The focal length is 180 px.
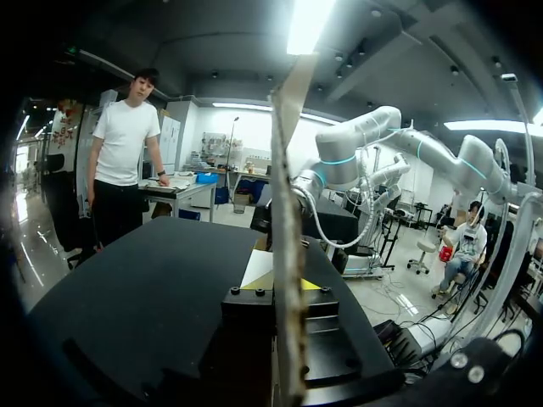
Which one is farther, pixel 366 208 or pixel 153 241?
pixel 366 208

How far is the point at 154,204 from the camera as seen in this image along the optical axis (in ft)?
9.551

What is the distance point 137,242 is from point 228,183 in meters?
3.942

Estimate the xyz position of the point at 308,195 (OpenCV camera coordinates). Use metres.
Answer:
(0.072, -0.036, 0.445)

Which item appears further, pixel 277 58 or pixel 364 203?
pixel 277 58

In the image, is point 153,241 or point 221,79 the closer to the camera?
point 153,241

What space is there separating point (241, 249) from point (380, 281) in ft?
5.985

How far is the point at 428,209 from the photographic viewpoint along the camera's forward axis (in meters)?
4.094

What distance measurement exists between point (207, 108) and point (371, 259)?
16.664ft

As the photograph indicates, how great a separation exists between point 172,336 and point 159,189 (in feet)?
4.017

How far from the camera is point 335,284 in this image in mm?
415

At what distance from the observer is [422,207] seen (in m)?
4.144

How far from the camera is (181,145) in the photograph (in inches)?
143.51

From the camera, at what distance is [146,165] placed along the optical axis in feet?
9.324

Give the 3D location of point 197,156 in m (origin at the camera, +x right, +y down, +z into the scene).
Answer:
(-2.110, -1.367, 4.084)

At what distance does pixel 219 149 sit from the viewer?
14.281 feet

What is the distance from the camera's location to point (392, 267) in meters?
1.937

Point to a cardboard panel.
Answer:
(287,254)
